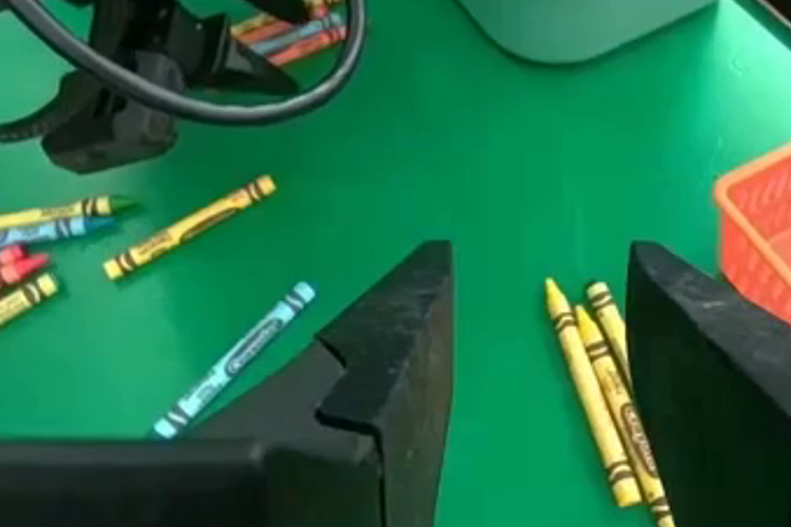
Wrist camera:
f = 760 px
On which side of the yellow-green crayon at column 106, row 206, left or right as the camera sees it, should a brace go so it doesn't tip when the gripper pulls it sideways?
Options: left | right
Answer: right
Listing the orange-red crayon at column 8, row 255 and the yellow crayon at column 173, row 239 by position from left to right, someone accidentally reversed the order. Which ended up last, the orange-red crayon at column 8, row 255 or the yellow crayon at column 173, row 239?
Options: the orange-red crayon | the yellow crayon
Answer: the orange-red crayon
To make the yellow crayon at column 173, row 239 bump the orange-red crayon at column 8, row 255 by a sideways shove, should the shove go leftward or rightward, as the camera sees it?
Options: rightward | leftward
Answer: leftward
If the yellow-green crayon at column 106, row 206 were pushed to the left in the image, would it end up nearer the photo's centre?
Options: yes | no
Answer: no
